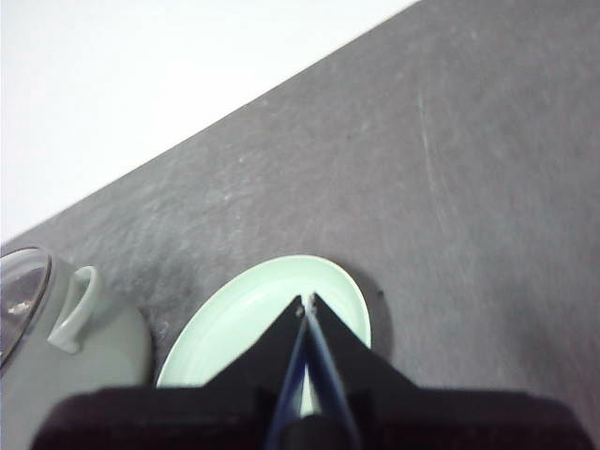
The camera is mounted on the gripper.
Work out how far point (342, 199) is from point (47, 53). (Unit: m)
Answer: I get 0.606 meters.
Which is nearest the camera out of point (10, 126) and point (166, 201)?
Answer: The nearer one is point (166, 201).
Report the depth difference of point (210, 180) with respect to point (342, 199). (Unit: m)
Answer: Close to 0.198 meters.
Which would the camera see as farther away: point (47, 53) or point (139, 139)?
Answer: It would be point (139, 139).
Quick sanity check: point (253, 228) more than 0.2 meters out from the camera? Yes or no?
Answer: Yes.
